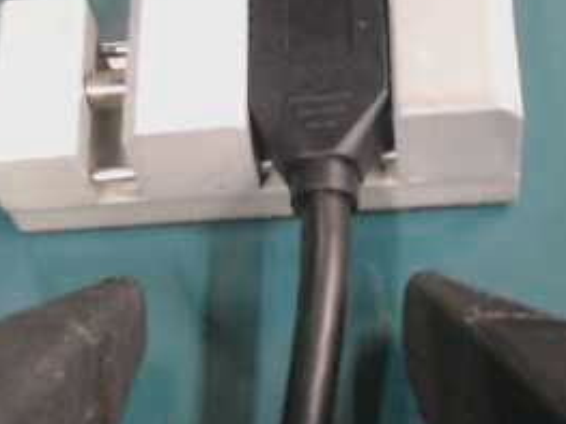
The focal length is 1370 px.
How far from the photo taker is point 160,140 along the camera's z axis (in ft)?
0.418

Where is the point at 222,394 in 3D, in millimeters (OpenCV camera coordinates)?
(-6, 18, 137)

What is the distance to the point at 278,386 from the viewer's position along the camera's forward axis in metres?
0.137

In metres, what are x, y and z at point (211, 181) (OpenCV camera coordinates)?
(-0.007, -0.003, 0.135)

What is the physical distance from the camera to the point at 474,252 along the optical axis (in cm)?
14.2

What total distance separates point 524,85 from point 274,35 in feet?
0.093

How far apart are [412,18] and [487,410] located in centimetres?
5.0

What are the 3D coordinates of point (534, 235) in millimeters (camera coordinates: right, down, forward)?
(26, 2, 143)

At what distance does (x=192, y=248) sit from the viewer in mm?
145

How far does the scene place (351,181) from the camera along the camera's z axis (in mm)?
138

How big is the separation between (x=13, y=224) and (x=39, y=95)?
0.021 meters

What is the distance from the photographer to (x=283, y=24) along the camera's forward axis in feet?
0.500

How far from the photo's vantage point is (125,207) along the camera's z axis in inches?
5.51

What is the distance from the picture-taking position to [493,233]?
0.144 m

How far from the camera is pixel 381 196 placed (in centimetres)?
13.9
